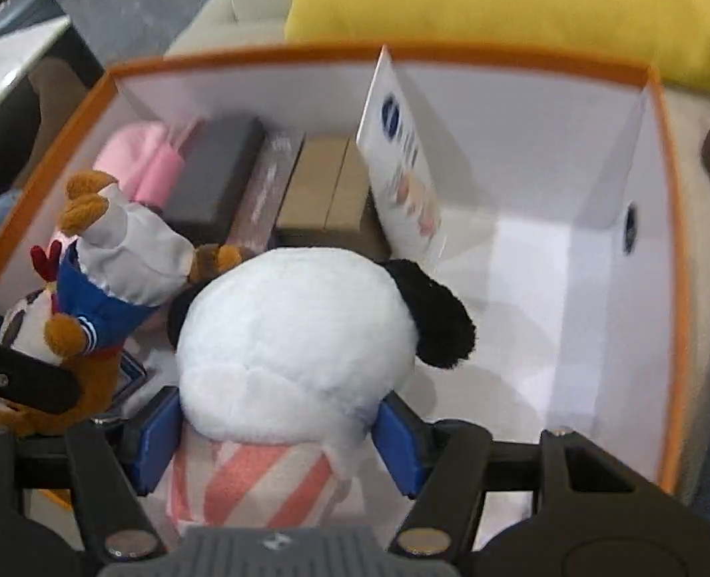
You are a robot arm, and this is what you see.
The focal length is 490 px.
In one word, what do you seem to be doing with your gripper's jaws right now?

Grasping

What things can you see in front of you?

I can see plush toys, a white card, several small boxes and something pink in a large white box with an orange rim, with a yellow cushion behind it.

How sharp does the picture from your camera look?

The image is somewhat soft and grainy, but the main things can still be made out.

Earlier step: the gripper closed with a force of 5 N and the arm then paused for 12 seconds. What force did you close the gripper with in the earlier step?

I closed the gripper with a force of 5 N.

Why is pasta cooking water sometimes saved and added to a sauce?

Its starch helps thicken the sauce

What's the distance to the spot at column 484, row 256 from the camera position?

27.5 cm.

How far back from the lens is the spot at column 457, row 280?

27.1 cm.

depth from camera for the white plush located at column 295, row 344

11.8 cm.

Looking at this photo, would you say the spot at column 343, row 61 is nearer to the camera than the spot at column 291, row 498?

No.

